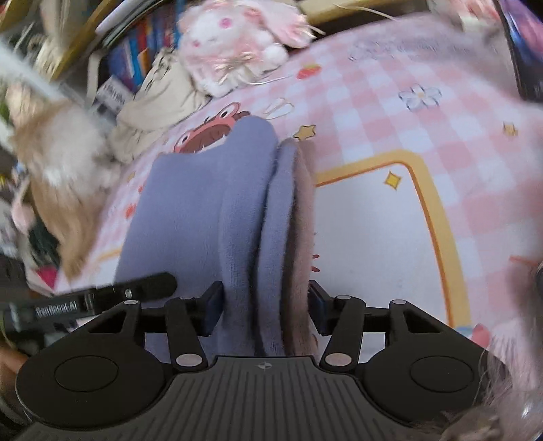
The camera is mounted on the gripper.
What's the camera's distance to the fluffy cat at column 57, row 169? In centimeters, please. Tell me briefly. -> About 41 centimetres from the camera.
Does point column 275, row 125 fall at a range of less than 10 centimetres from the camera? -> no
Estimate the true distance between point column 229, row 122 and point column 212, row 181. In centimeters, please. Tell me briefly. -> Roughly 20 centimetres.
how far away is point column 355, row 229 from the camera in this shot
In centimeters, please. Tell me briefly. -> Looks like 17 centimetres.
For this image, determine the depth of point column 183, row 137. In centimeters, please. Tell me briefly. -> Approximately 42 centimetres.
